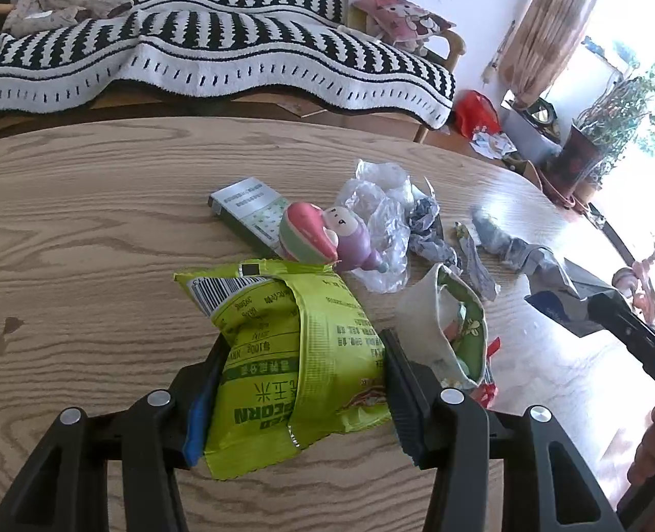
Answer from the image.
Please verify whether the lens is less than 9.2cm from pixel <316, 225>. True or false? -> False.
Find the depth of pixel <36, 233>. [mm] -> 179mm.
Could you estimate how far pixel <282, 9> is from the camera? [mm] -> 922mm.
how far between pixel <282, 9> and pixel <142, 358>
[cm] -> 130.6cm.
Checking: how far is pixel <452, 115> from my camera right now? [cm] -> 206.2cm.
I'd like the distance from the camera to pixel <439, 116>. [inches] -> 40.8in.
